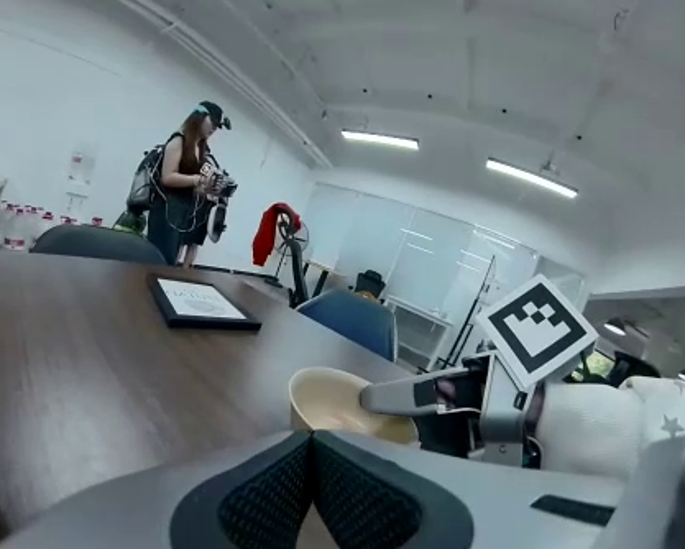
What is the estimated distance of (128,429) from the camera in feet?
0.366

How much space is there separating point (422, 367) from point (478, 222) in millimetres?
2570

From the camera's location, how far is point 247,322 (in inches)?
14.37

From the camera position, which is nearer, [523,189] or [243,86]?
[243,86]

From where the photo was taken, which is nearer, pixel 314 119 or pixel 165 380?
pixel 165 380

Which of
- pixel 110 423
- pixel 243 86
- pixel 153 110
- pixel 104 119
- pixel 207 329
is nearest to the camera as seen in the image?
pixel 110 423

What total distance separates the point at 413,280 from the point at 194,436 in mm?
4297

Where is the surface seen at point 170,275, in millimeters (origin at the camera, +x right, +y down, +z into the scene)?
(-370, -7, 462)

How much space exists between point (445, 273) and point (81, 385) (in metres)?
4.415

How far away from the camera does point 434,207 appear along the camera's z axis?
169.83 inches

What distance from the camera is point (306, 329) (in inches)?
19.49

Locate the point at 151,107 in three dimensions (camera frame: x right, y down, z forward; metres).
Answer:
(-2.064, -2.013, 2.125)

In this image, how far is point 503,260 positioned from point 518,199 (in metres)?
1.105

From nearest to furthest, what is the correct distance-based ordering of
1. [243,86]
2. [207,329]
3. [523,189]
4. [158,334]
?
[158,334]
[207,329]
[243,86]
[523,189]

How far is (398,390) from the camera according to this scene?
0.200 metres

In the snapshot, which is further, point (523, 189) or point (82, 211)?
point (523, 189)

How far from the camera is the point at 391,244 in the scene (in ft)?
14.587

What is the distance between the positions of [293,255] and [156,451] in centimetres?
121.6

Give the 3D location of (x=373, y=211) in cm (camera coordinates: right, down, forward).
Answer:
(58.6, -117.6, 464.8)

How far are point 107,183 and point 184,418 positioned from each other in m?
3.173

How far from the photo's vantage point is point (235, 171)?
11.532 feet

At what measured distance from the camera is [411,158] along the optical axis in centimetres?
458.5

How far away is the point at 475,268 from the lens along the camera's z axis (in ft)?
12.973
